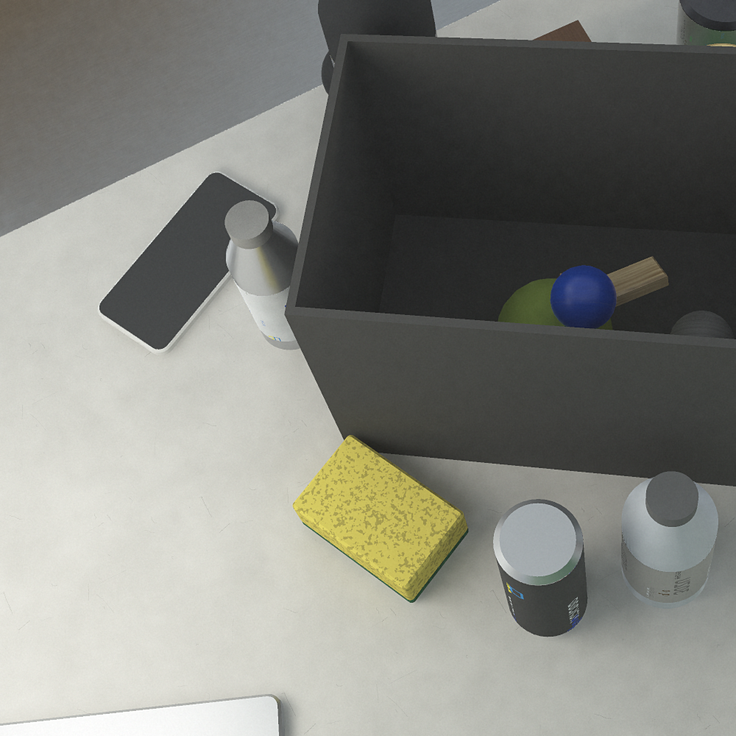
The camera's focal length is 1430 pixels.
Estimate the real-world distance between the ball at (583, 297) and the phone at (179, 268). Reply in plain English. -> roughly 34.7cm
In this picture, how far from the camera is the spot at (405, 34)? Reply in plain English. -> Roughly 94.1cm from the viewpoint.
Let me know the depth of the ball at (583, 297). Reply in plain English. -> Estimated at 90.7cm.
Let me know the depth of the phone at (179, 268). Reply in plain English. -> About 110.5cm.
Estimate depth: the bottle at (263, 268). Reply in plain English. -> Maybe 96.7cm.
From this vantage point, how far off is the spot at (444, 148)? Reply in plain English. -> The spot at (444, 148) sits about 100.3cm away.
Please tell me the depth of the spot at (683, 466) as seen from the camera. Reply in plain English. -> The camera is 95.3cm from the spot at (683, 466).
